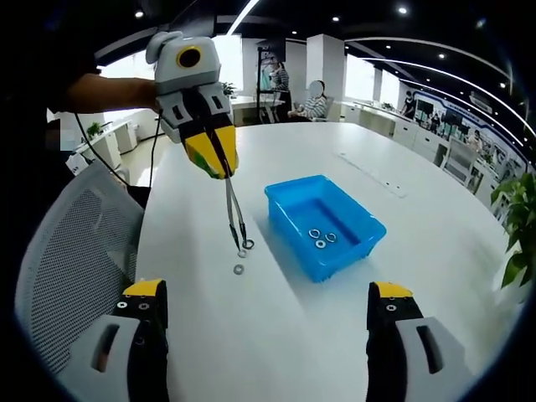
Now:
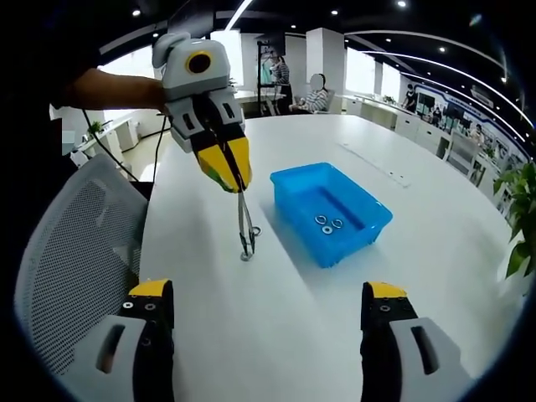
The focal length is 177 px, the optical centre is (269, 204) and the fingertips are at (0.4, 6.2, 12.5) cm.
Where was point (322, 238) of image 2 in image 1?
[315, 252]
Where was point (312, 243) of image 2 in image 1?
[305, 257]
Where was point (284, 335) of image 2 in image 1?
[275, 346]
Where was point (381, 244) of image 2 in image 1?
[375, 258]
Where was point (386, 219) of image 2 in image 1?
[380, 233]
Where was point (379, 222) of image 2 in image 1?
[373, 237]
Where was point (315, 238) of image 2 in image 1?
[308, 252]
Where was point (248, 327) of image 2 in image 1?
[240, 336]
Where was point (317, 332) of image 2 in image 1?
[308, 344]
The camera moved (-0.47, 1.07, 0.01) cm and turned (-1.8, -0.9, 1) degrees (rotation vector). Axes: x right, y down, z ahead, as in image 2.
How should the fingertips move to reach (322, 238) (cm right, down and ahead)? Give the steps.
In image 1: (315, 252)
Lens distortion: small
Corrected for the turn = (315, 252) rotated by (1.8, 0.9, -1) degrees = (318, 245)
Disparity in y = 245 - 238 = 7 px, too small to triangulate
Estimated depth ≈ 18.5 cm
Right of the camera ≈ 5.8 cm
Down from the camera ≈ 3.7 cm
From the fingertips = (right, down, depth) - fingertips = (5.8, 3.7, 18.5) - (0.4, 6.2, 12.5) = (5.4, -2.5, 6.0) cm
Between the fingers? no
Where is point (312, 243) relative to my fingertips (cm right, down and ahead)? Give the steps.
In image 1: (305, 257)
Lens distortion: small
Corrected for the turn = (305, 257) rotated by (1.8, 0.9, -1) degrees = (308, 251)
Disparity in y = 251 - 243 = 8 px, too small to triangulate
Estimated depth ≈ 21.2 cm
Right of the camera ≈ 5.4 cm
Down from the camera ≈ 4.9 cm
From the fingertips = (right, down, depth) - fingertips = (5.4, 4.9, 21.2) - (0.4, 6.2, 12.5) = (5.0, -1.3, 8.7) cm
Between the fingers? no
